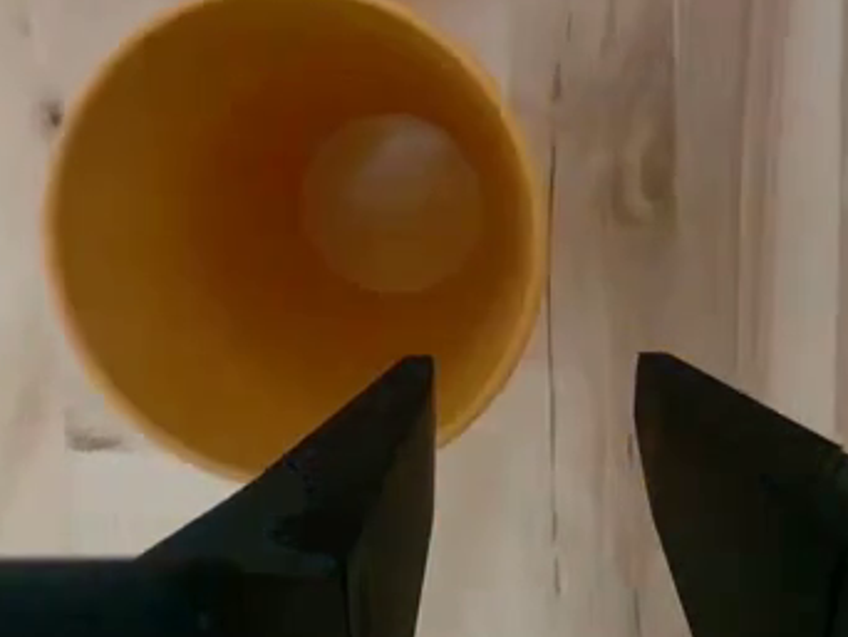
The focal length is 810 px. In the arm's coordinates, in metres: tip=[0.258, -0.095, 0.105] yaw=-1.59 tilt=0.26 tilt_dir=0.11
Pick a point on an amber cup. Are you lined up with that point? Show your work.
Amber cup: at (288, 224)
Going straight down, the gripper lands at: (537, 368)
Gap right in the image ≈ -0.062 m
Gap up in the image ≈ 0.017 m
Image right, in the arm's axes = (cos(yaw), sin(yaw)) = (cos(-1.59), sin(-1.59)) = (-0.019, -1.000)
Image up, in the arm's axes = (-sin(yaw), cos(yaw)) = (1.000, -0.019)
Move = gap right × image right + gap up × image up = -0.062 × (-0.019, -1.000) + 0.017 × (1.000, -0.019) = (0.018, 0.062) m
New position = tip + move = (0.258, -0.095) + (0.018, 0.062) = (0.276, -0.033) m
Length of the move = √(0.018² + 0.062²) = 0.065 m
Lined up (within 0.02 m)? 0.065 ≥ 0.02, so no
